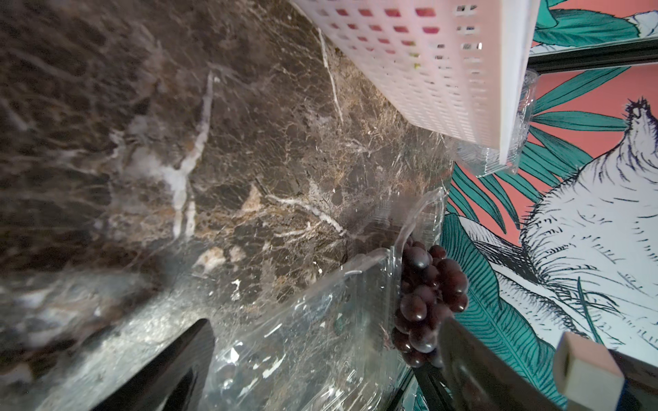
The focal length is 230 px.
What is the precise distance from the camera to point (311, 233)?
0.177 metres

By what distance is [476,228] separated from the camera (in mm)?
623

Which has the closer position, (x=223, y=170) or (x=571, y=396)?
(x=223, y=170)

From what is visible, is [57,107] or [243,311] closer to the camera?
[57,107]

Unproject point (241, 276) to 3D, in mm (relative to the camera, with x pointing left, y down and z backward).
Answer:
(47, 41, -133)

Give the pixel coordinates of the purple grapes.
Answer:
(427,302)

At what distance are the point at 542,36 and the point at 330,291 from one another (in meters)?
0.678

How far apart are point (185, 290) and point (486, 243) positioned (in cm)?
70.8

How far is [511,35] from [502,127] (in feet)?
0.296

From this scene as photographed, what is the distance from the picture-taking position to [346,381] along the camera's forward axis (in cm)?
27.1

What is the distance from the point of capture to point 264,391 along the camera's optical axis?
6.46 inches

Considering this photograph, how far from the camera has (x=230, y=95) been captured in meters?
0.109

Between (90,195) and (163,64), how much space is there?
51 millimetres

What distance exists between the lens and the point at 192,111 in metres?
0.098

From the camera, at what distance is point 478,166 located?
0.397m

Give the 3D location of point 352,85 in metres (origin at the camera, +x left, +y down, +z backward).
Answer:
(-0.023, -0.086, -0.185)

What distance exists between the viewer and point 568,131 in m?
0.526

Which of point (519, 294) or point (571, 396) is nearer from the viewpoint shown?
point (571, 396)
